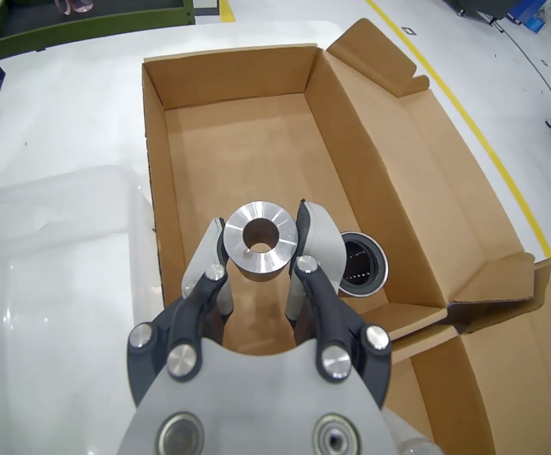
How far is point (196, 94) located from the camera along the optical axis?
10.41 inches

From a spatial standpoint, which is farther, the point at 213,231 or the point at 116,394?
the point at 116,394

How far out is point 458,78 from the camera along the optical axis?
1.530m

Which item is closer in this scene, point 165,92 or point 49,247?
point 49,247

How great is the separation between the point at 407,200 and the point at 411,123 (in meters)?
0.227

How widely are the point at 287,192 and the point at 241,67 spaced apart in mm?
166

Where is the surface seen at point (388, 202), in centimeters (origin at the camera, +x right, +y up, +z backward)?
(11.9, 1.7, -19.7)

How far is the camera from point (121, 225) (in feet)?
0.691

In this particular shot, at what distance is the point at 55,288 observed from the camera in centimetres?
19.7

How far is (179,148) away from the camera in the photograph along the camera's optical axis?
256mm

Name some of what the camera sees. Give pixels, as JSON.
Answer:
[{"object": "silver metal ring", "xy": [259, 248]}]

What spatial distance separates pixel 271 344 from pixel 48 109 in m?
0.419

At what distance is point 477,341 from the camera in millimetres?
155

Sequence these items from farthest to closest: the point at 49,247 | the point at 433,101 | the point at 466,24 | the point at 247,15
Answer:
the point at 466,24 → the point at 247,15 → the point at 433,101 → the point at 49,247

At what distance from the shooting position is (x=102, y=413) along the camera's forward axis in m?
0.168

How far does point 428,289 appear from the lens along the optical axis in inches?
6.70

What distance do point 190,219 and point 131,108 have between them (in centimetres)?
19.0

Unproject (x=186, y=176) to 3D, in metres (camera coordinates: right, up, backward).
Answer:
(-0.096, 0.052, -0.245)
